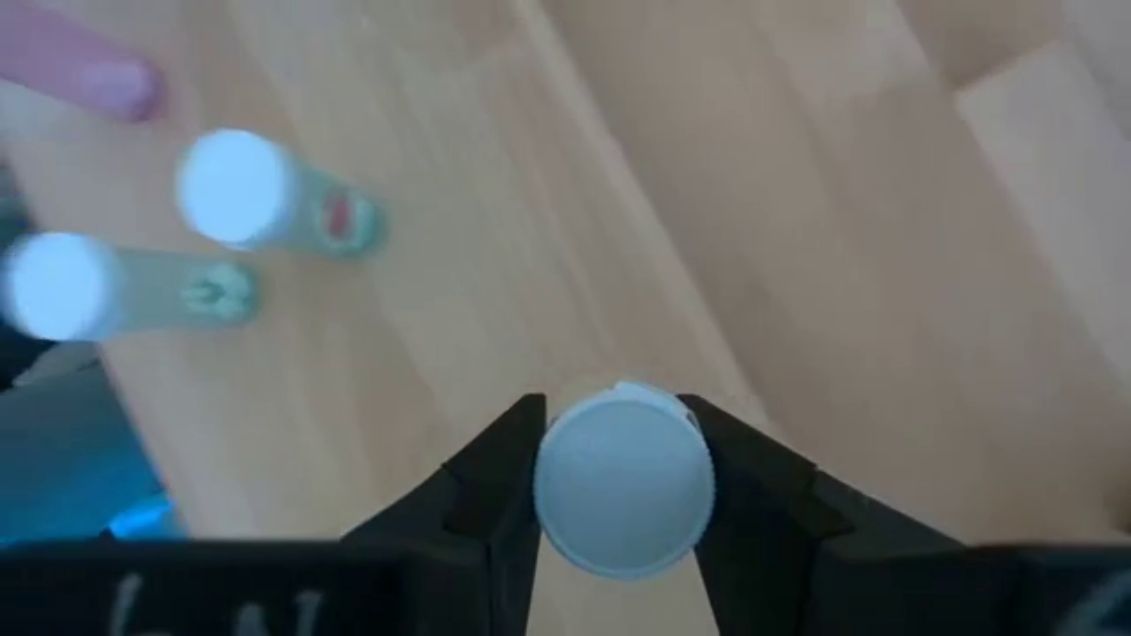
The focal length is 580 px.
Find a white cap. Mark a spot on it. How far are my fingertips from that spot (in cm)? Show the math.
Where the fingertips would meet: at (621, 412), depth ≈ 10.9 cm
White cap: at (622, 469), depth ≈ 8.2 cm
Forward = object depth - fingertip depth = 8.2 - 10.9 = -2.7 cm
Right of the fingertips ≈ -0.2 cm
Down from the fingertips ≈ 0.4 cm
Distance = sqrt(forward^2 + right^2 + down^2) = sqrt((-2.7)^2 + (-0.2)^2 + 0.4^2) = 2.7 cm
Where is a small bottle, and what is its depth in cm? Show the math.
Position in the image: (260, 202)
Edges: (254, 250), (299, 160)
Size in the image = sqrt((299 - 254)^2 + (250 - 160)^2) = 101 px
True size ≈ 2.4 cm
Distance = focal length * true size / size in the image = 580 * 2.4 / 101 = 13.8 cm
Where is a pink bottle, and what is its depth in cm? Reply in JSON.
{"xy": [60, 59], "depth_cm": 16.7}
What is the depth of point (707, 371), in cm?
18.2
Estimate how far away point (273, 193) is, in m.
0.132
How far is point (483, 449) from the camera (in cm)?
7.8
